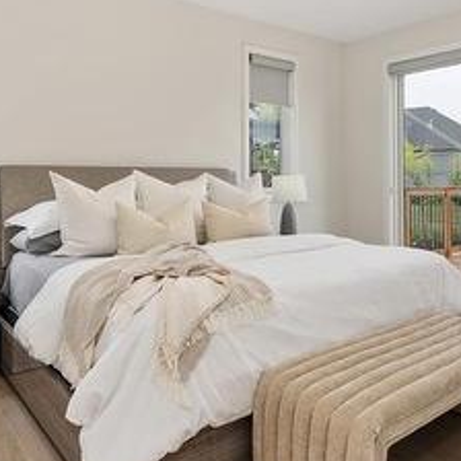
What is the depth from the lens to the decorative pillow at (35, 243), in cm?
269.1
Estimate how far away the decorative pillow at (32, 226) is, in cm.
269.5
